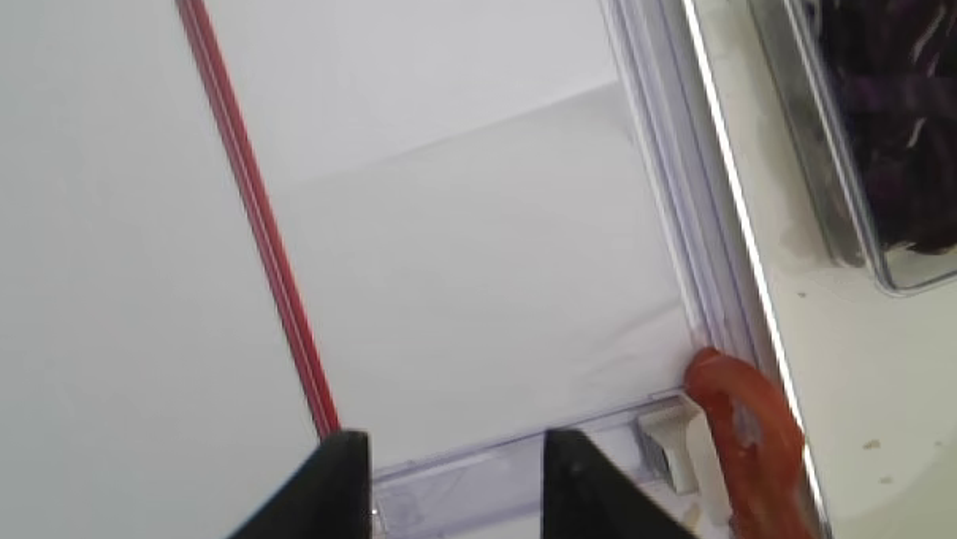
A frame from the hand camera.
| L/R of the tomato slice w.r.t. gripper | right |
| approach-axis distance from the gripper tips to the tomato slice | 14.6 cm |
